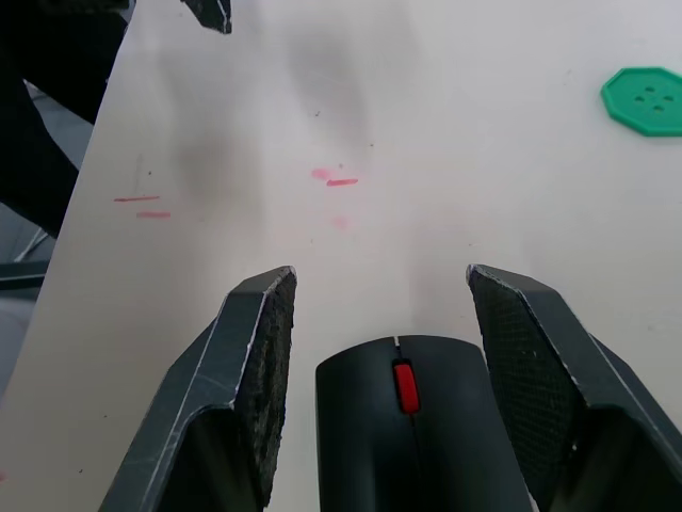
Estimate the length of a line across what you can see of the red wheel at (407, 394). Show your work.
Real span ≈ 1.6 cm
Opposite edges: (401, 361), (412, 414)
Span in pixels = √((412 − 401)² + (414 − 361)²) = 54 px
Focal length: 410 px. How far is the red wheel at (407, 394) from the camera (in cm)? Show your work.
Depth = focal length × real span / span in pixels = 410 × 1.6 / 54 = 12.1 cm
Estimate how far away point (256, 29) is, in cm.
26.1
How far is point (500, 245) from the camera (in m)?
0.17
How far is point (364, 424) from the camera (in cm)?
12.2
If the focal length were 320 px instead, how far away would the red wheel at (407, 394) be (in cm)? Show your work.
Depth = focal length × real span / span in pixels = 320 × 1.6 / 54 = 9.5 cm
